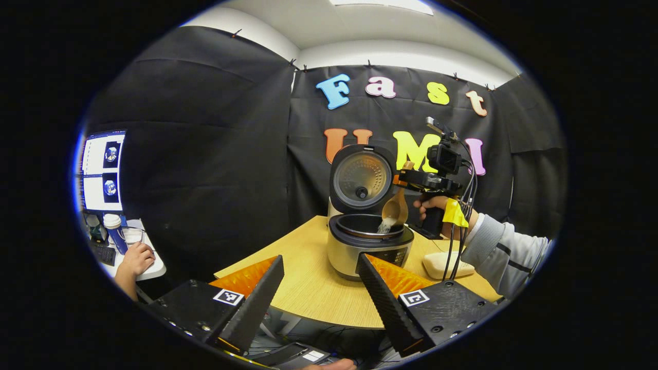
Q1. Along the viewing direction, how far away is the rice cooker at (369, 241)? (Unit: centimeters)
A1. The depth is 34.7 cm.

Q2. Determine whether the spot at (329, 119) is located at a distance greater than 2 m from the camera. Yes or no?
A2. no

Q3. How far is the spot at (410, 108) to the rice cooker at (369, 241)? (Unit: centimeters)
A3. 106.2 cm

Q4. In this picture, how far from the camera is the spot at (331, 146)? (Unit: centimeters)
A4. 106.4 cm, roughly.

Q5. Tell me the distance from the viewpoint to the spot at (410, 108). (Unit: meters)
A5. Close to 0.911 m.

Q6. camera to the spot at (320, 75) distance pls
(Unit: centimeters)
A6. 102.6 cm or so.

